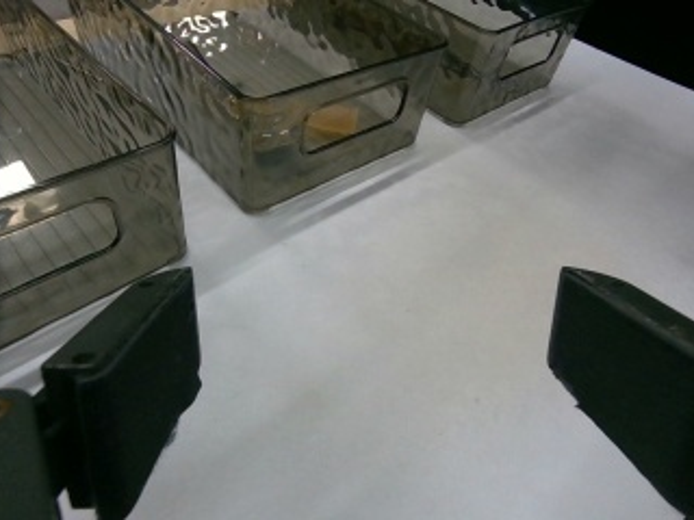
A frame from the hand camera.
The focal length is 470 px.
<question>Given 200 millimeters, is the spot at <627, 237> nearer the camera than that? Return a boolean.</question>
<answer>False</answer>
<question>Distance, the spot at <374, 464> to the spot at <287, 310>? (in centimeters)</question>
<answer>8.4 centimeters.</answer>
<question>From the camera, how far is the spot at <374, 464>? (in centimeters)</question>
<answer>19.3 centimeters.</answer>
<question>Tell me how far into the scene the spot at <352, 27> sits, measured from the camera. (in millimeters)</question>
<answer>353 millimeters.</answer>
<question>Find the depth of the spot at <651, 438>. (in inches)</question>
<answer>2.9 inches.</answer>
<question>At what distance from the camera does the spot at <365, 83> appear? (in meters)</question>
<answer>0.265 meters.</answer>
